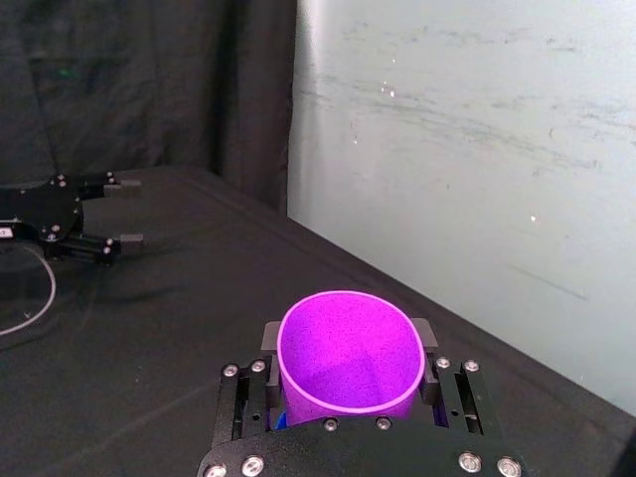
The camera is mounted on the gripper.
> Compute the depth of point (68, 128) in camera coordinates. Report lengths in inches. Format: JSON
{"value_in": 26.9}
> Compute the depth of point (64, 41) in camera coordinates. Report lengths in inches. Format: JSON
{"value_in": 24.8}
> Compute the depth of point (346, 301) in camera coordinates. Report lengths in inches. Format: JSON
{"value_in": 7.3}
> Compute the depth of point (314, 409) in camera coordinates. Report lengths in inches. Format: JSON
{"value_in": 5.7}
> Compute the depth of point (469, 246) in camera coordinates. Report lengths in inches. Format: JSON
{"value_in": 27.2}
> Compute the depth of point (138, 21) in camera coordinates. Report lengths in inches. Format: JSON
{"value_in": 26.7}
